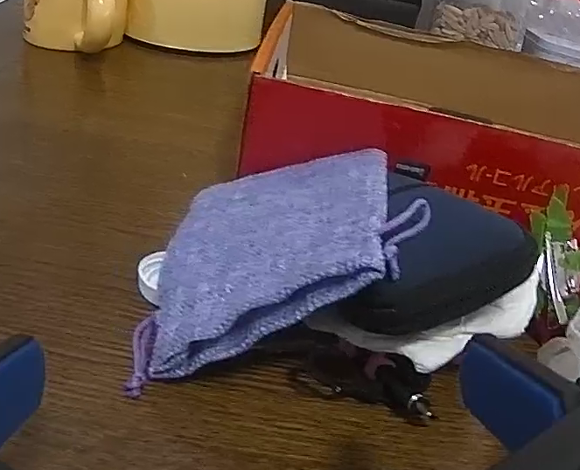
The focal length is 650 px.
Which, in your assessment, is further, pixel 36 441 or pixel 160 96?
pixel 160 96

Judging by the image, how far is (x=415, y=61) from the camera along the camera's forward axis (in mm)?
520

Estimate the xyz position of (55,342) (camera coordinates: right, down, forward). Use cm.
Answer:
(-8.7, 4.1, 23.1)

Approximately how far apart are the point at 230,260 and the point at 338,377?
5.7cm

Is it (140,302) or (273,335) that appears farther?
(140,302)

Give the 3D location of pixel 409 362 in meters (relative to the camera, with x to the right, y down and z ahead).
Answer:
(0.040, 0.043, 0.215)

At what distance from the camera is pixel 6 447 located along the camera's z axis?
18.5cm

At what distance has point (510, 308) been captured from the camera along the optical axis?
0.230 meters

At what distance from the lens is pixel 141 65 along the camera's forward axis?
1.697 ft

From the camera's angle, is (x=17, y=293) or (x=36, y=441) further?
(x=17, y=293)

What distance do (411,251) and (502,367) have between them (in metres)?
0.087

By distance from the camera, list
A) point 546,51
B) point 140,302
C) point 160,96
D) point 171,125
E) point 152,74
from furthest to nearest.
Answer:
point 546,51, point 152,74, point 160,96, point 171,125, point 140,302

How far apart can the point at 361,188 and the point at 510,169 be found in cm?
10.7

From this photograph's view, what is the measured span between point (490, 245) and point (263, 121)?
14.9 cm

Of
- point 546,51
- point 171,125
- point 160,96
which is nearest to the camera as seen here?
point 171,125

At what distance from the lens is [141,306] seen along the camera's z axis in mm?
260

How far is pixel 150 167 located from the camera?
36.5cm

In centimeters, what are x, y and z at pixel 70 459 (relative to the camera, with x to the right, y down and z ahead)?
(-6.7, 7.1, 18.8)

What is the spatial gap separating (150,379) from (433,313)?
3.98 inches

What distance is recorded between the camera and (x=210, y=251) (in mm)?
243

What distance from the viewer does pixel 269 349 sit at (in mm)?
242

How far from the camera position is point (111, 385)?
0.220 m
